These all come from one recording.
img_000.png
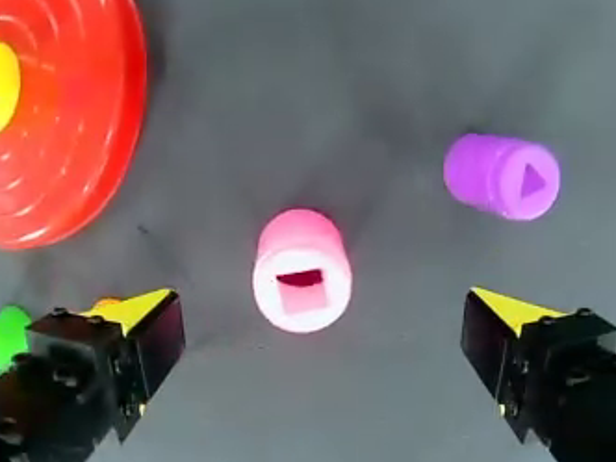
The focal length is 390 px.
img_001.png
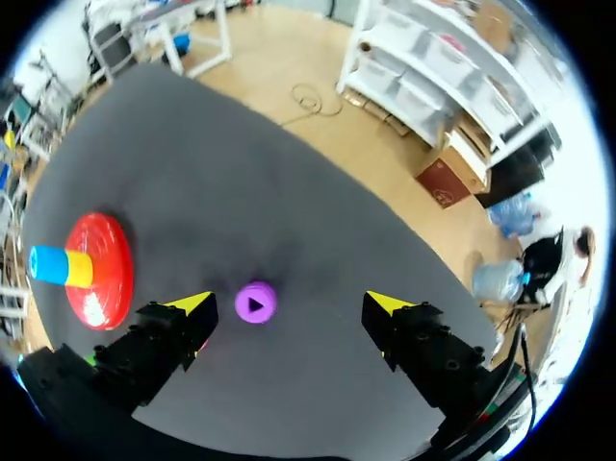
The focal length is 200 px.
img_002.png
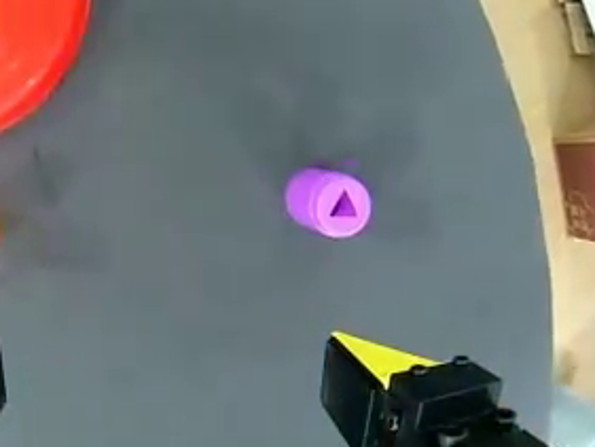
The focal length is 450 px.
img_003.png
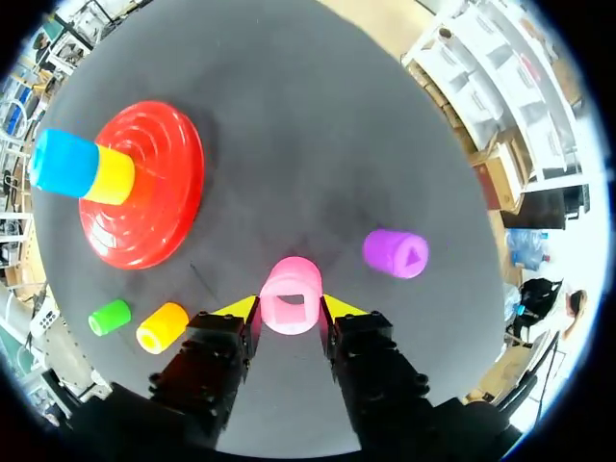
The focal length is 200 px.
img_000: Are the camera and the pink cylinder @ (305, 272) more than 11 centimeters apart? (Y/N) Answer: Y
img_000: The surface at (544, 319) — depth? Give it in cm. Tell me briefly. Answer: The depth of the surface at (544, 319) is 7.9 centimeters.
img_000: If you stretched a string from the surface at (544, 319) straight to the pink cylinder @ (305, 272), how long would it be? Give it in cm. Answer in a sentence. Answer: A string stretched from the surface at (544, 319) to the pink cylinder @ (305, 272) would measure 8.4 centimeters.
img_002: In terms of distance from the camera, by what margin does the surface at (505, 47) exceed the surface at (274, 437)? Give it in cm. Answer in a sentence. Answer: The distance from the camera to the surface at (505, 47) exceeds that to the surface at (274, 437) by 87.2 centimeters.
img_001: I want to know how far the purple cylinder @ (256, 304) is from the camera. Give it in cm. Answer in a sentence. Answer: The distance between the lens and the purple cylinder @ (256, 304) is 15.9 centimeters.
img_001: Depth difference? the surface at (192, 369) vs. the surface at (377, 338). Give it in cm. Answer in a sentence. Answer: The distance from the camera to the surface at (192, 369) exceeds that to the surface at (377, 338) by 8.9 centimeters.
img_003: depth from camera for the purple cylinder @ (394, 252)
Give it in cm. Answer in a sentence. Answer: From the lens, the purple cylinder @ (394, 252) is about 12.7 centimeters away.
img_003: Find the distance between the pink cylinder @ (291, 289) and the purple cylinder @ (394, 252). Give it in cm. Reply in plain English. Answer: Straight-line distance, the pink cylinder @ (291, 289) to the purple cylinder @ (394, 252): 7.4 centimeters.
